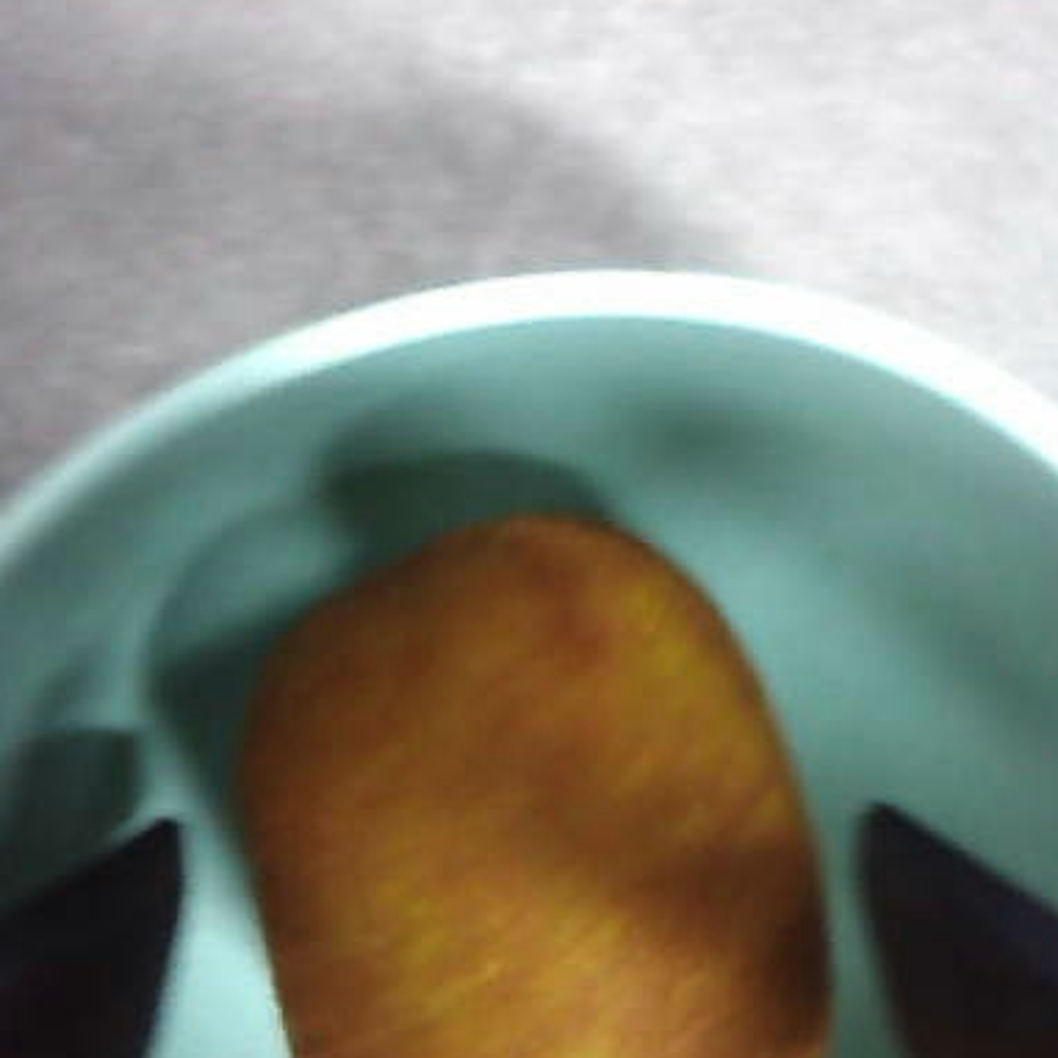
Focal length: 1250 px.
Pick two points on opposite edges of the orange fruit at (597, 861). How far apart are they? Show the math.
Physical span ~ 5.1 cm
Endpoints: (268, 937), (808, 814)
Span in pixels = sqrt((808 - 268)**2 + (937 - 814)**2) = 554 px
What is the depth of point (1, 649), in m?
0.10
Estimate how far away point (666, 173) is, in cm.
14.5
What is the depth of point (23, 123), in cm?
13.6
